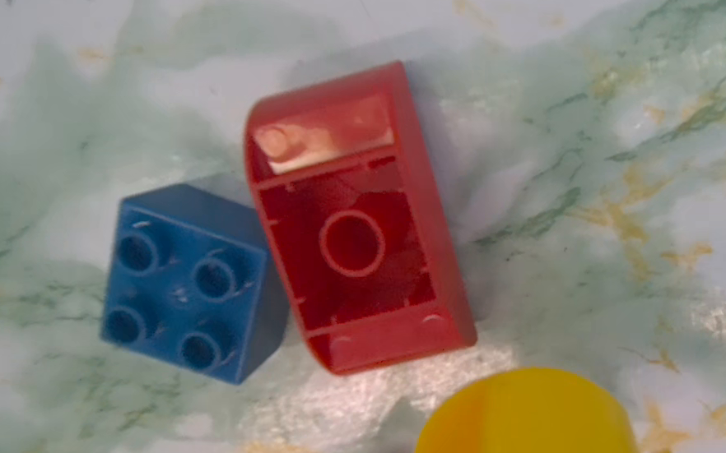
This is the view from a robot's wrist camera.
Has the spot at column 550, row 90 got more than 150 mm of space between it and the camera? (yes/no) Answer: no
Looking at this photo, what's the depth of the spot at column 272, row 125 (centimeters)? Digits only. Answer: 12.4
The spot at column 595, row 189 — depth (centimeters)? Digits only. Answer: 12.1
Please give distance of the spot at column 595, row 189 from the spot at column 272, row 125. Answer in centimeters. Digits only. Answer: 7.1
